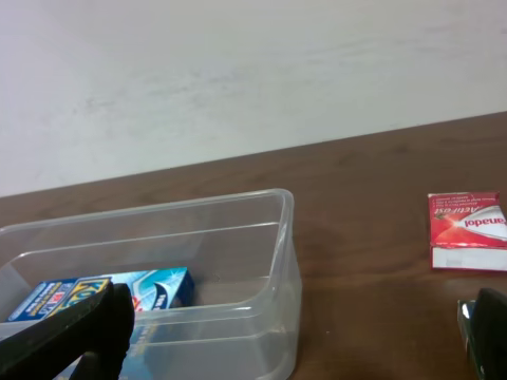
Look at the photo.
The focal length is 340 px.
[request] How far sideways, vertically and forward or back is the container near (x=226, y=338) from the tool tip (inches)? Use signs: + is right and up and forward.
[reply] (-1.8, -3.9, +3.2)
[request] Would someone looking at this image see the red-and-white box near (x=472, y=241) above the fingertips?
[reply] yes
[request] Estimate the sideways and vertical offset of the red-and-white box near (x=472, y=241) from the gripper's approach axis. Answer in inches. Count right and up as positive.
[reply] (+5.7, -3.6)
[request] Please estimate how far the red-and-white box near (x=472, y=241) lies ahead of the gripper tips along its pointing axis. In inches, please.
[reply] 7.0
